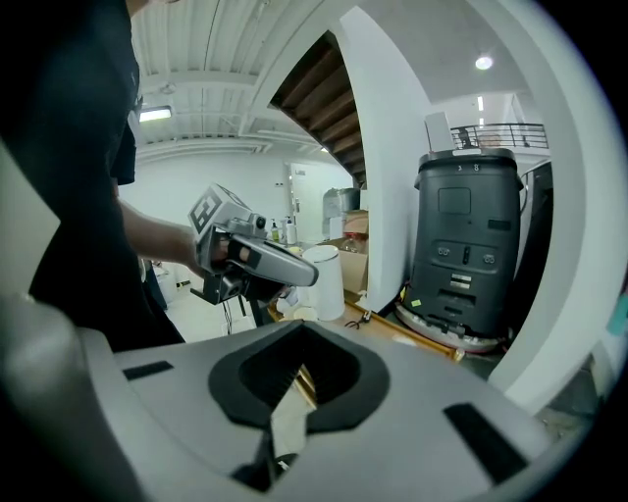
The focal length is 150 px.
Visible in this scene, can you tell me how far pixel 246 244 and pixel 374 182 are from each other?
797 mm

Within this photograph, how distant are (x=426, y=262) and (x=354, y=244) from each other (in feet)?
2.499

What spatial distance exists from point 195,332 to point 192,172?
276.6 cm

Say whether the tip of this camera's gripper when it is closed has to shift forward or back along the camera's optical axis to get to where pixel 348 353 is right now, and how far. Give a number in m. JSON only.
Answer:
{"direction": "back", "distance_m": 0.040}

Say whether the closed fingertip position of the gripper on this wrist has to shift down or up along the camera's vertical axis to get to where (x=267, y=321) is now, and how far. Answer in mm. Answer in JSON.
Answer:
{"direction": "down", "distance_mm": 291}

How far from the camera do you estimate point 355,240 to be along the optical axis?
141.1 cm

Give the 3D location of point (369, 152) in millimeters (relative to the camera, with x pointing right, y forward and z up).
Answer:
(344, 685, 536)

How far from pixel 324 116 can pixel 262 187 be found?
1.885 m

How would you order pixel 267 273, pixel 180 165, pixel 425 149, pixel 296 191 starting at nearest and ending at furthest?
pixel 267 273, pixel 425 149, pixel 180 165, pixel 296 191

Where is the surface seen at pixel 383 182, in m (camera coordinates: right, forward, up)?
(0.408, 0.695, 0.360)

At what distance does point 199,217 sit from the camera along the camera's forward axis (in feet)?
0.538

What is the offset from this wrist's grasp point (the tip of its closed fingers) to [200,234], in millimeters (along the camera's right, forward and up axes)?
(-119, 49, 72)

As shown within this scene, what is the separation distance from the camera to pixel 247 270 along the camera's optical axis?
15.3 centimetres

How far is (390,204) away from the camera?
2.468 feet

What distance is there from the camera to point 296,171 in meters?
3.299

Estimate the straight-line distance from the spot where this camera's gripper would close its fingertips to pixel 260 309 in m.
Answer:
0.646

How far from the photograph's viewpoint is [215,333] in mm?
1316

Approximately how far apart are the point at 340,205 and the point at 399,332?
1.794m

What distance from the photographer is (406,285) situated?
85.0cm

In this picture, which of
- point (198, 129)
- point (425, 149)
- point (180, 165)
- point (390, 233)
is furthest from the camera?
point (180, 165)

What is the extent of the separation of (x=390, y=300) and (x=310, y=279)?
1.057 meters

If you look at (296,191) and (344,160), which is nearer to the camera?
(344,160)

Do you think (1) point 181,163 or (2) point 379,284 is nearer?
(2) point 379,284

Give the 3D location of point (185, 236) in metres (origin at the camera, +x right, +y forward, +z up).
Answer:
(-0.178, 0.185, 0.021)

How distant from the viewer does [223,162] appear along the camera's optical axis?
98.08 inches

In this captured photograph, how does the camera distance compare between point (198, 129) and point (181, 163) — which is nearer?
point (198, 129)

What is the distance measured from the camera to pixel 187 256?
0.186 m
